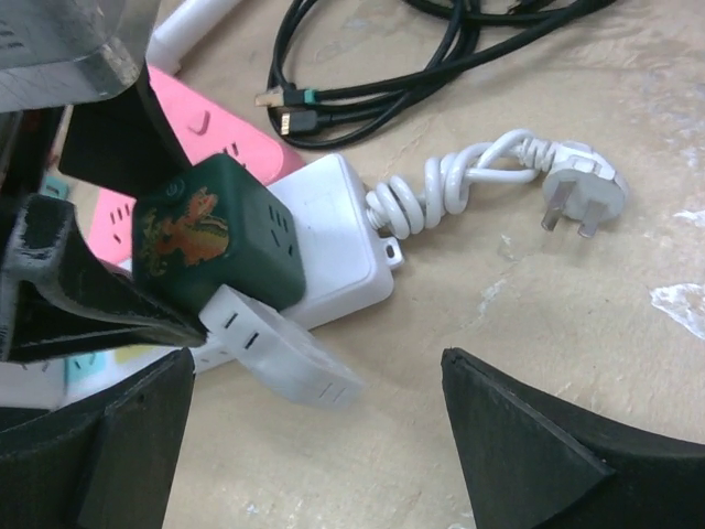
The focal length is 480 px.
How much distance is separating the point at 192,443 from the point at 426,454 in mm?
137

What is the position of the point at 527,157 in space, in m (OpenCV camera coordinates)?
(0.080, -0.050, 0.226)

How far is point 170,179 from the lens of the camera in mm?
206

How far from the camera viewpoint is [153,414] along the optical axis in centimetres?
10.8

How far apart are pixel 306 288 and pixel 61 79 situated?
0.507 ft

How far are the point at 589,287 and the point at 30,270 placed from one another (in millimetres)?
210

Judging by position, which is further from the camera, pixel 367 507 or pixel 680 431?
pixel 367 507

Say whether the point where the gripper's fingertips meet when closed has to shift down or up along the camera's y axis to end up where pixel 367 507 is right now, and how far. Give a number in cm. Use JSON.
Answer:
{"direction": "down", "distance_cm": 8.7}

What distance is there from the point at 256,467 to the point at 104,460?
0.183 metres

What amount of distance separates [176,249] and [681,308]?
0.677 feet

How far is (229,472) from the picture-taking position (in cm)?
25.6

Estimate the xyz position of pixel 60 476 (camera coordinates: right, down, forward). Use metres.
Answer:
(-0.045, 0.032, 0.069)

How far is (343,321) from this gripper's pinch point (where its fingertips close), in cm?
10.9

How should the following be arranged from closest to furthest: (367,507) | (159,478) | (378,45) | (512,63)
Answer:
(159,478) → (367,507) → (512,63) → (378,45)

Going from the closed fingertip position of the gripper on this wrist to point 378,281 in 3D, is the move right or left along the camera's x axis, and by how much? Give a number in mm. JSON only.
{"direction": "right", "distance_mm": 22}

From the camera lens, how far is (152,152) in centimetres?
19.5

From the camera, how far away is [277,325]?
17.9cm

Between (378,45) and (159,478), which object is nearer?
(159,478)

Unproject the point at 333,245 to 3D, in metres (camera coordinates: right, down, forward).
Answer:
(-0.010, -0.009, 0.230)

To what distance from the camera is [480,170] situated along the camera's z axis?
225 millimetres

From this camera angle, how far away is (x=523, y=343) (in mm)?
220

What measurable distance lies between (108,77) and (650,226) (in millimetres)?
218

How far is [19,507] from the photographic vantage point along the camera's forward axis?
0.060m

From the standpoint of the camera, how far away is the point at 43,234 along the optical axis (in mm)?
106

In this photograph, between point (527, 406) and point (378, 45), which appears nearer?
point (527, 406)

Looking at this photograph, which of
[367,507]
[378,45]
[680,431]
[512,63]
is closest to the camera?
[680,431]

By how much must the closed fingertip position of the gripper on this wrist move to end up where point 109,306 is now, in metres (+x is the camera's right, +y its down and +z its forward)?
(-0.068, -0.015, 0.002)
